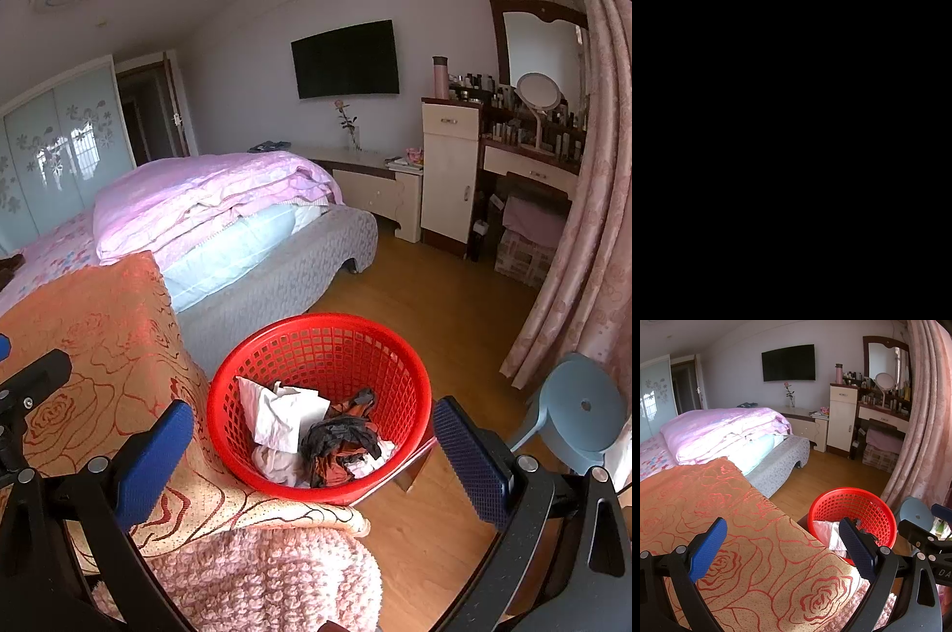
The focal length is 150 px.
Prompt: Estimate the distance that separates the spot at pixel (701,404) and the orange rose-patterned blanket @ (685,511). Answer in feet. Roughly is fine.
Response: It's about 13 feet.

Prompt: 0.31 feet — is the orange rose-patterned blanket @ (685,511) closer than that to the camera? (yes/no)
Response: No

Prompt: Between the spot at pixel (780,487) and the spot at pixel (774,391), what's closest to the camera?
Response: It looks like the spot at pixel (780,487) is nearer.

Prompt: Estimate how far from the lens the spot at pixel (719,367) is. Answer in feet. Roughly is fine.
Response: Maybe 8 feet.

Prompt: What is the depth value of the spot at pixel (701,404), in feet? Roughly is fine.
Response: Depth: 10 feet.

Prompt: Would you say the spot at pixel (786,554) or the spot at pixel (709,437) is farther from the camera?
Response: Probably the spot at pixel (709,437).

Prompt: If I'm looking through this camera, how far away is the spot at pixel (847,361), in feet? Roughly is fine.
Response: The spot at pixel (847,361) sits about 4 feet away.

